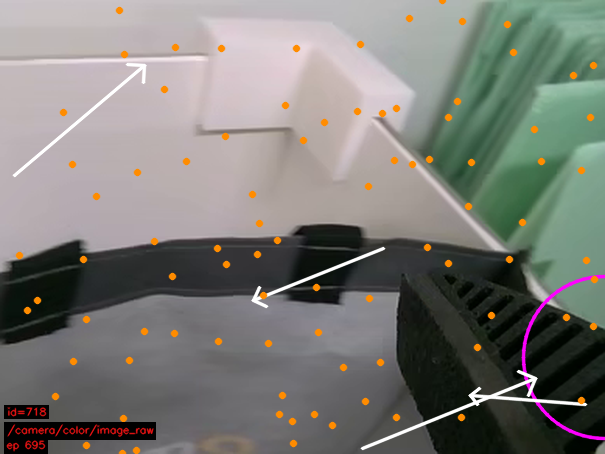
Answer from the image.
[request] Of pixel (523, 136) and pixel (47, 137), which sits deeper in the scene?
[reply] pixel (523, 136)
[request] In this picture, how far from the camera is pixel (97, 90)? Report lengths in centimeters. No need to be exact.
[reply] 34 cm
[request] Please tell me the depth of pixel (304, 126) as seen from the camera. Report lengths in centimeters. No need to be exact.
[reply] 39 cm
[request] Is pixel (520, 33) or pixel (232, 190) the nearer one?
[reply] pixel (232, 190)
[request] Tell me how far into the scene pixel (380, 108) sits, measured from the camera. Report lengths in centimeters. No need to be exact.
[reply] 35 cm
